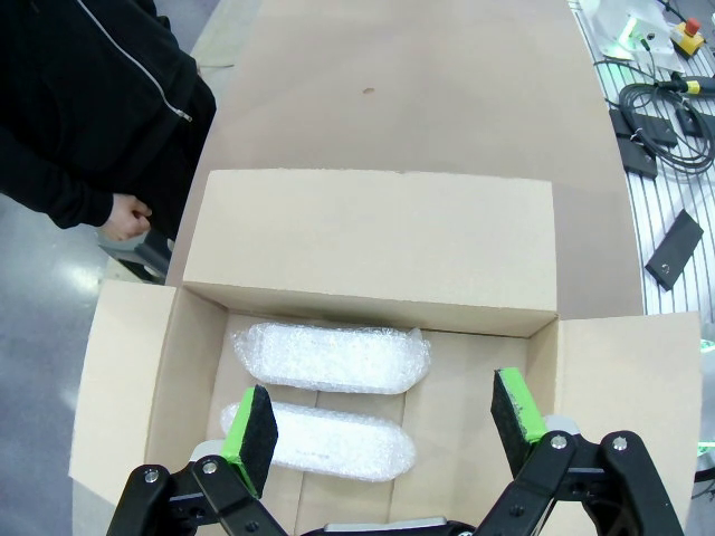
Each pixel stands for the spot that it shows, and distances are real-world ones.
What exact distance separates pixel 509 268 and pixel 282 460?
10.13 inches

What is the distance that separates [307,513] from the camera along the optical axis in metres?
0.375

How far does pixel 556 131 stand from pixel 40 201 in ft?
2.499

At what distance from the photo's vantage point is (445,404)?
0.390 metres

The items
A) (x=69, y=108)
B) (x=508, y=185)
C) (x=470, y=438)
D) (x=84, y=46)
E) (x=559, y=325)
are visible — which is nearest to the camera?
(x=559, y=325)

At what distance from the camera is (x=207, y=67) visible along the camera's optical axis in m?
1.965

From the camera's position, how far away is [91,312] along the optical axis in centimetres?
159.1

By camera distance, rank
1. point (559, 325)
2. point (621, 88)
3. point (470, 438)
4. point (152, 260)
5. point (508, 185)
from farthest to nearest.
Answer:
point (152, 260) → point (621, 88) → point (470, 438) → point (508, 185) → point (559, 325)

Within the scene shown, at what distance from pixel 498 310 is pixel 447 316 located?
5.1cm

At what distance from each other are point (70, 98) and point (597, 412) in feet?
2.386

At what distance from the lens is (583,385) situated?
279mm

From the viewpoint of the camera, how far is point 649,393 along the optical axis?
0.803 ft

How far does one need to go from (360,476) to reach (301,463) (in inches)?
2.07

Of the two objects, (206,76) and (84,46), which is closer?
(84,46)

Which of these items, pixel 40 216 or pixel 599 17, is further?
pixel 40 216

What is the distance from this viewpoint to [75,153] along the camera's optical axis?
0.505m

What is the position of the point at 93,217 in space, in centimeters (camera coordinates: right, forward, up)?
(-44.8, 58.4, 9.3)

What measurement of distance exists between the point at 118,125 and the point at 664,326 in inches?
28.81

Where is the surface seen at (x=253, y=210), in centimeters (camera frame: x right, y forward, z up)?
(-9.9, 37.5, 5.9)

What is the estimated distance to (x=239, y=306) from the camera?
1.394 feet

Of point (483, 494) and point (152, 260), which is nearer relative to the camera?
point (483, 494)

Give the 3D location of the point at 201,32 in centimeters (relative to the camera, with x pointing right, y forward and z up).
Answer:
(-97.4, 210.6, 150.4)

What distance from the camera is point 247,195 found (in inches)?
15.01
